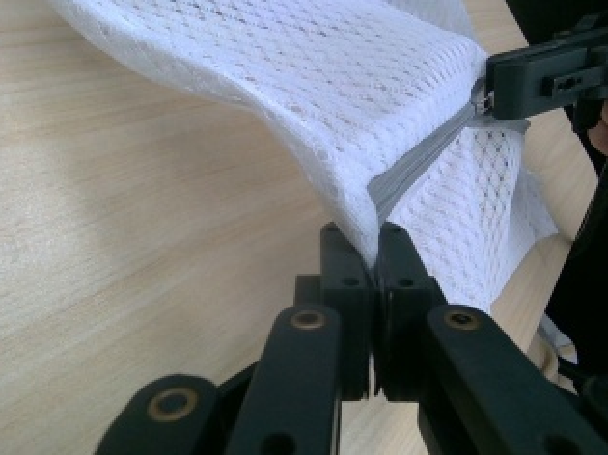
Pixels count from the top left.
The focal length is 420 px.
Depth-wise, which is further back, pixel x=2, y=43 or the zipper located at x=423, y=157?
The zipper located at x=423, y=157.
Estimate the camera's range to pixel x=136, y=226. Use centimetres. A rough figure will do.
13 centimetres.
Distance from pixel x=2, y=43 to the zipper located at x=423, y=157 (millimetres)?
135 millimetres.
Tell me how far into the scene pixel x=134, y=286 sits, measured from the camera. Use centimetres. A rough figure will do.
12 centimetres.
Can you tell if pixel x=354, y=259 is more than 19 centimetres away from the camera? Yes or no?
No.
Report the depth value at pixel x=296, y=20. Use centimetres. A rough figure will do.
17 centimetres.
